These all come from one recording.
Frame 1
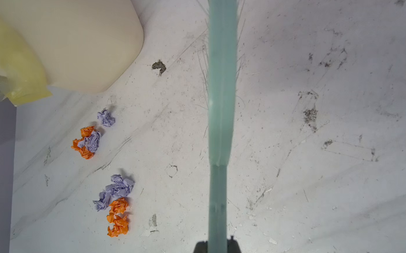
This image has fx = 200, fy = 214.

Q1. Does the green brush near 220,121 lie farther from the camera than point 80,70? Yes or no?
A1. no

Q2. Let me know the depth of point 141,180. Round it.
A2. 35 cm

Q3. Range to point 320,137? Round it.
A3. 22 cm

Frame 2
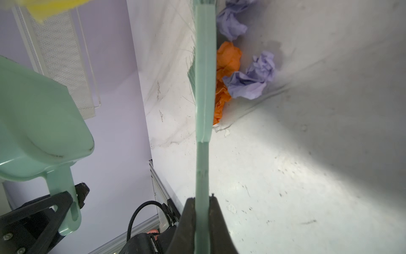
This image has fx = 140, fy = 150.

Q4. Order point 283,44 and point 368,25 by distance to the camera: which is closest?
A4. point 368,25

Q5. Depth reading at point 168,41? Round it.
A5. 23 cm

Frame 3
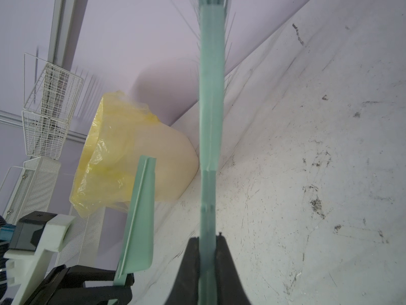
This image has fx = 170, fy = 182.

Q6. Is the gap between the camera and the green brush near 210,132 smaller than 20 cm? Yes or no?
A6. yes

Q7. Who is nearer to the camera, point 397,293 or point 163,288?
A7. point 397,293

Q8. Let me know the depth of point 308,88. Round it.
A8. 31 cm

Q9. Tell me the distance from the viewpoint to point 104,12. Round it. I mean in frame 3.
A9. 38 cm

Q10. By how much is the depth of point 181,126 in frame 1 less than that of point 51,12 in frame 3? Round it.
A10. 5 cm

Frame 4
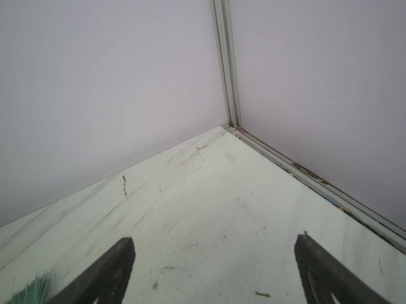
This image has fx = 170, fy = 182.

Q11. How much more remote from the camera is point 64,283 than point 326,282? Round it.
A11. 18 cm

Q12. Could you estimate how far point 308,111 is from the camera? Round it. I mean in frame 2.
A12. 9 cm

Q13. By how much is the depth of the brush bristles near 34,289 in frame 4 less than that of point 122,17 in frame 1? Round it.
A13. 10 cm

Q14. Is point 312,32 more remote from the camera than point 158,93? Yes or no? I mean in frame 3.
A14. no

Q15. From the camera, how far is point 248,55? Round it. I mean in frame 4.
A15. 38 cm

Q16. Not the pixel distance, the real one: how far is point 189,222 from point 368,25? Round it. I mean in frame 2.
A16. 12 cm

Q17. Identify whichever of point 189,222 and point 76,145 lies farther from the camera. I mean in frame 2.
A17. point 76,145

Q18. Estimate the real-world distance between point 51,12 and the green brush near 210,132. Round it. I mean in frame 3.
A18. 52 cm

